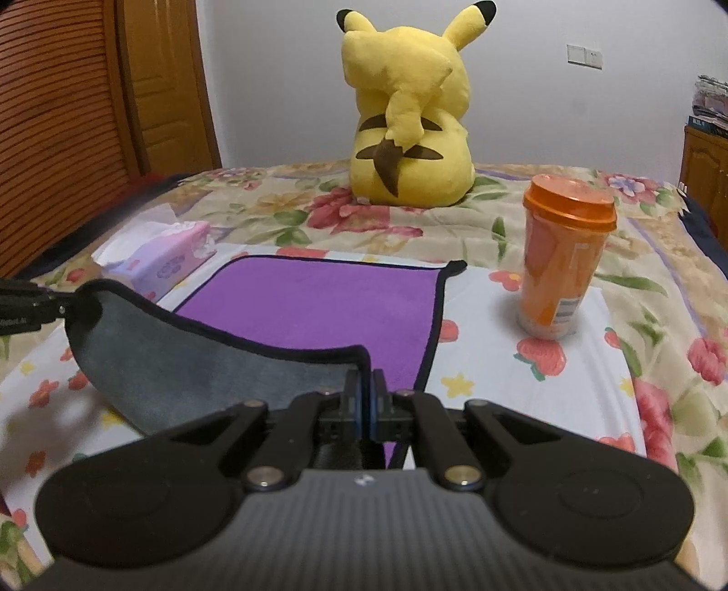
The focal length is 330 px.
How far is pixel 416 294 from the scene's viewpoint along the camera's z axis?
0.344 meters

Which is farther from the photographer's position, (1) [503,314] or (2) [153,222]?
(2) [153,222]

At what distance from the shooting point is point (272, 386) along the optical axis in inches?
6.92

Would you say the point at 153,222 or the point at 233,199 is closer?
the point at 153,222

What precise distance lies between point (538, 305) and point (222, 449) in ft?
0.896

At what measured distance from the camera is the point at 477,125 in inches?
52.57

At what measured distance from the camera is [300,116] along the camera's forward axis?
5.080ft

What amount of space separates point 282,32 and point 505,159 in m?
1.286

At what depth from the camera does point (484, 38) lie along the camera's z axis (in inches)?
42.27

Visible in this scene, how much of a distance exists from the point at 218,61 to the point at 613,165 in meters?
2.154

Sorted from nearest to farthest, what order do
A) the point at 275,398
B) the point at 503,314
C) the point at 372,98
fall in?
1. the point at 275,398
2. the point at 503,314
3. the point at 372,98

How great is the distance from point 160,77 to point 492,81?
1617 mm

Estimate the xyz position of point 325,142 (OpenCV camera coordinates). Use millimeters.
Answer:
(-208, -801, 1603)

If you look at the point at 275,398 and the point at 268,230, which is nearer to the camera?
the point at 275,398

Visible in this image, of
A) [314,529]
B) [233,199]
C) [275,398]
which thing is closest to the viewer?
[314,529]

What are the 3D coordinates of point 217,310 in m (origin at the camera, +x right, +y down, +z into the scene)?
(-0.164, 0.014, 0.347)

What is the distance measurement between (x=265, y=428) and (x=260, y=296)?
0.296 m

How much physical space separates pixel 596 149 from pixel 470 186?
1127 millimetres

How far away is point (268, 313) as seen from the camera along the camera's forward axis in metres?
0.336

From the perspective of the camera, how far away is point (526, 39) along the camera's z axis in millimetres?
1010

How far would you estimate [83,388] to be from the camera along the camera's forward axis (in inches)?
10.03

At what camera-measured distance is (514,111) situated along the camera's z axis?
1237 mm

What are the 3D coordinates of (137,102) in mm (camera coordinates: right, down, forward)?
(-1096, -936, 1130)
